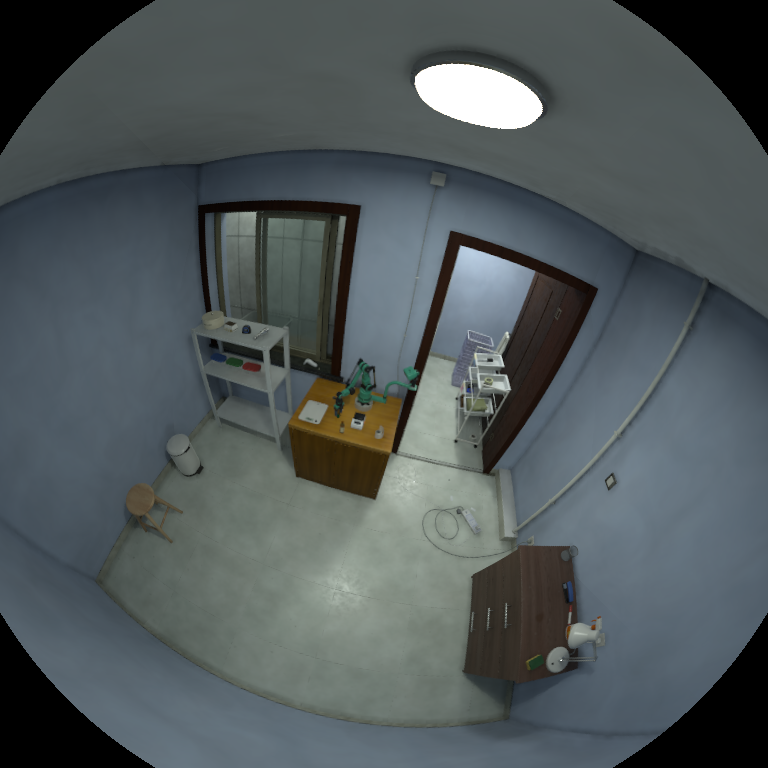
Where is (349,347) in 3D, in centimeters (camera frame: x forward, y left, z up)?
(212.9, 27.6, 29.2)

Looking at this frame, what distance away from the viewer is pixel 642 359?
1.12m

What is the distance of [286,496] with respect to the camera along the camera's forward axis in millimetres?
2166

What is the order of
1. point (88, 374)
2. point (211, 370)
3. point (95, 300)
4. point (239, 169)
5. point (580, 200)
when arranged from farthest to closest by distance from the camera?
point (211, 370) → point (239, 169) → point (88, 374) → point (95, 300) → point (580, 200)

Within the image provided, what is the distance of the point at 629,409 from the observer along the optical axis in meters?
1.18

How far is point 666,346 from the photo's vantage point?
3.011 feet

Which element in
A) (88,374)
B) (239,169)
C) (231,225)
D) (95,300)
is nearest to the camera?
(95,300)

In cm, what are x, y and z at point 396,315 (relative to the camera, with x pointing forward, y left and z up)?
(189.5, -9.0, 49.3)

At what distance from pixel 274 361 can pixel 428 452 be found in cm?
185.2

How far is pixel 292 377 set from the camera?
2436mm

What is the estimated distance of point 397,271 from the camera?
1701mm

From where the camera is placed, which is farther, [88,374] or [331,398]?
[331,398]

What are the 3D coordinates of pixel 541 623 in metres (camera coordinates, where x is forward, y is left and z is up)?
(0.900, -0.891, -1.355)

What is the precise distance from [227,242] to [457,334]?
3.55m

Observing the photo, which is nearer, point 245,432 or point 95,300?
point 95,300

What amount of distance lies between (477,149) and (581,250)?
1.08 metres

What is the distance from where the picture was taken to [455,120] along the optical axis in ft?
1.75

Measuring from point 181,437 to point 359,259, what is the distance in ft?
7.08

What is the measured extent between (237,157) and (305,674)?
12.252 feet

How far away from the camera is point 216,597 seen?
1.29m

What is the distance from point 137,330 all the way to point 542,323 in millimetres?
3440

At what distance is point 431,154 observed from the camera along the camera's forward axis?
3.507 feet

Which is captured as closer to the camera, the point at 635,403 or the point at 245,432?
the point at 635,403
